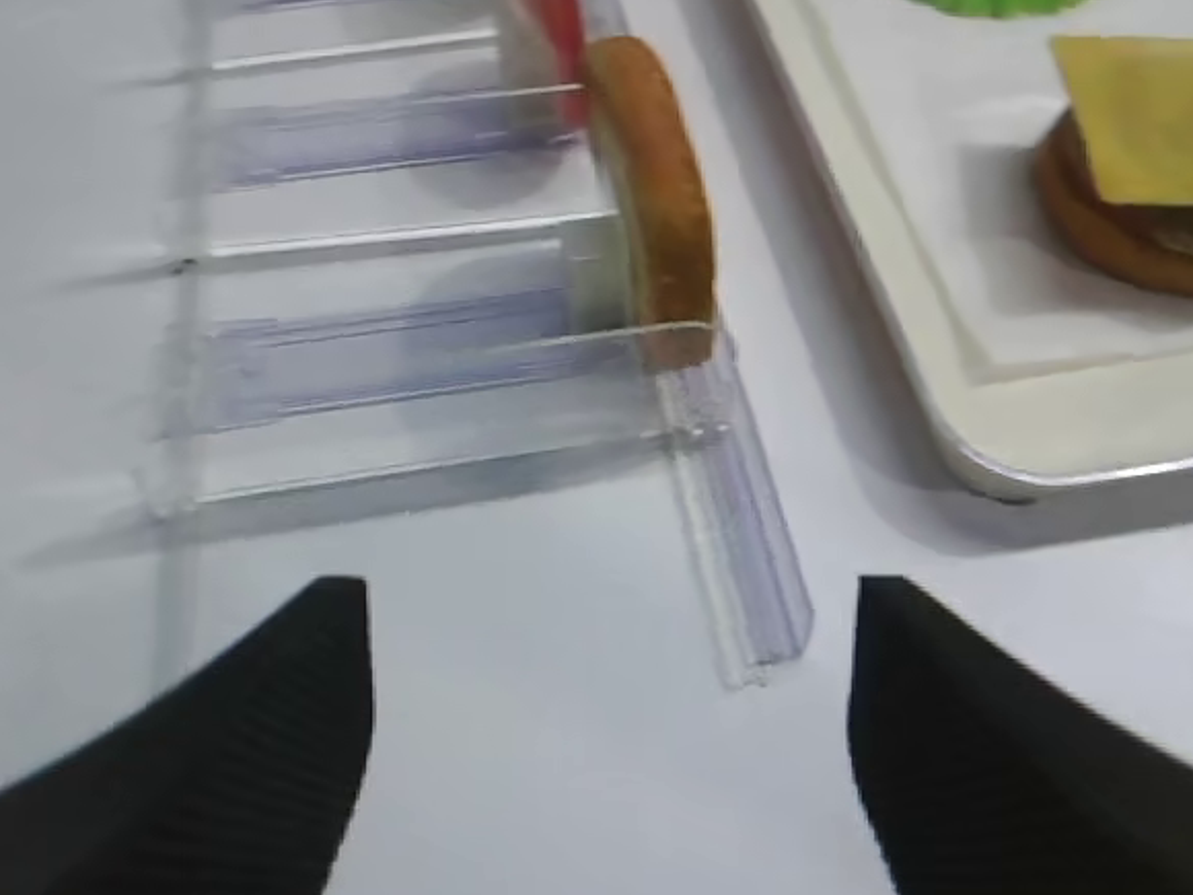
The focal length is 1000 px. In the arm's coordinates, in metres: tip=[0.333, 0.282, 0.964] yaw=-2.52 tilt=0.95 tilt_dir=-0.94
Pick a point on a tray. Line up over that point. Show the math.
Tray: at (1029, 435)
Where the gripper would land: (621, 868)
Gap right in the picture ≈ 0.127 m
Gap up in the picture ≈ 0.119 m
Picture right, in the arm's axes = (cos(yaw), sin(yaw)) = (cos(-2.52), sin(-2.52)) = (-0.813, -0.582)
Picture up, in the arm's axes = (-sin(yaw), cos(yaw)) = (0.582, -0.813)
Move = gap right × picture right + gap up × picture up = 0.127 × (-0.813, -0.582) + 0.119 × (0.582, -0.813) = (-0.034, -0.171) m
Goal = tip + move = (0.333, 0.282) + (-0.034, -0.171) = (0.299, 0.111) m
Length of the move = √((-0.034)² + (-0.171)²) = 0.174 m
Lined up before the move (within 0.02 m)? 0.174 ≥ 0.02, so no
